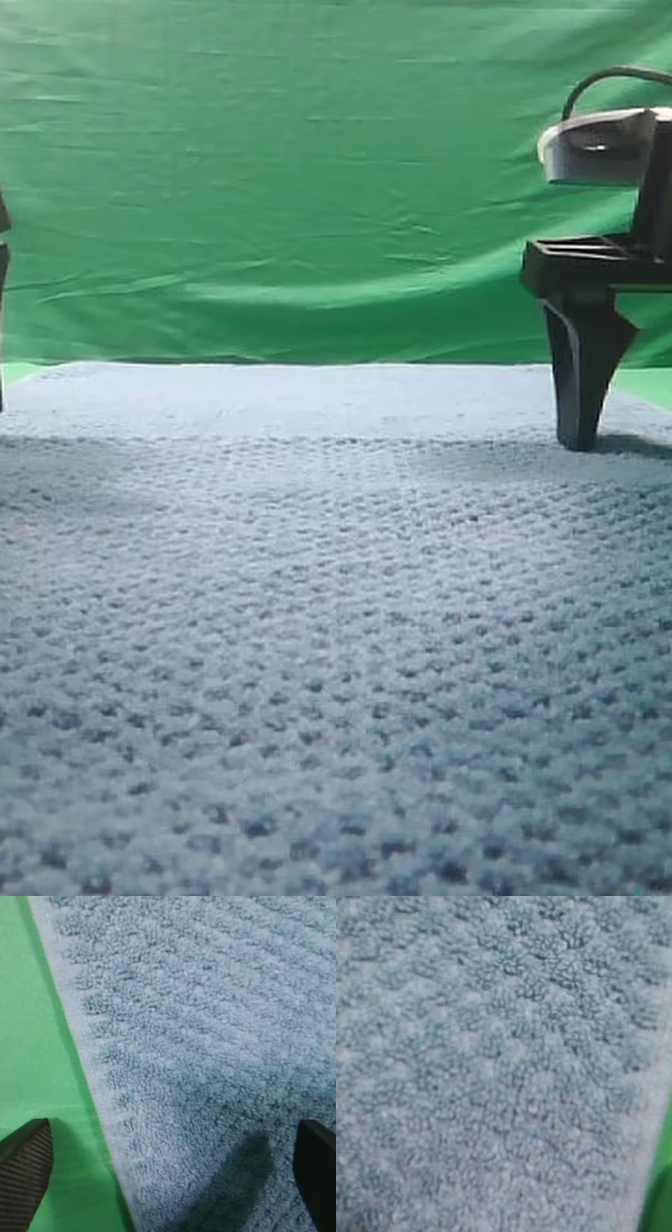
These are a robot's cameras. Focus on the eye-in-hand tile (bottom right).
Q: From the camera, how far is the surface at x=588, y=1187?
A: The surface at x=588, y=1187 sits about 5.2 inches away.
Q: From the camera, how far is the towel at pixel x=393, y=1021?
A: The towel at pixel x=393, y=1021 sits about 5.0 inches away.
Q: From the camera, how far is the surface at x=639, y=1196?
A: The surface at x=639, y=1196 sits about 5.2 inches away.
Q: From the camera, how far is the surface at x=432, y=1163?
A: The surface at x=432, y=1163 sits about 5.0 inches away.
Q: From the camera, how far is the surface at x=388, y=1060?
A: The surface at x=388, y=1060 sits about 5.0 inches away.
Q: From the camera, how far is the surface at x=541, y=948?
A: The surface at x=541, y=948 sits about 5.1 inches away.
